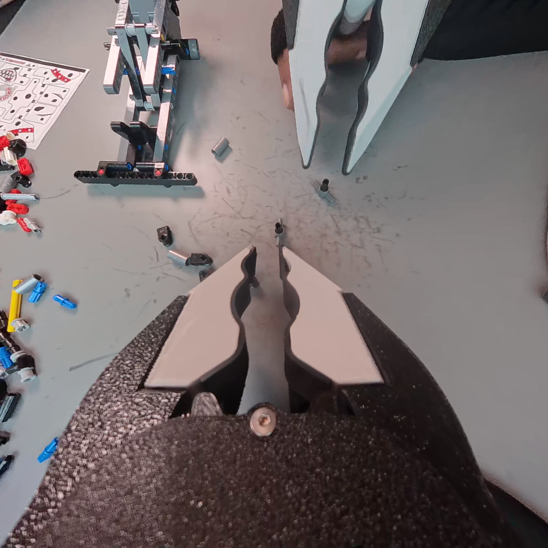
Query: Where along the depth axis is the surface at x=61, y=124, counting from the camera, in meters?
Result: approximately 0.224 m
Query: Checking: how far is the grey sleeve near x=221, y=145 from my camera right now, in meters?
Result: approximately 0.198 m
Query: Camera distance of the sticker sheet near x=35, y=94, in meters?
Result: approximately 0.238 m
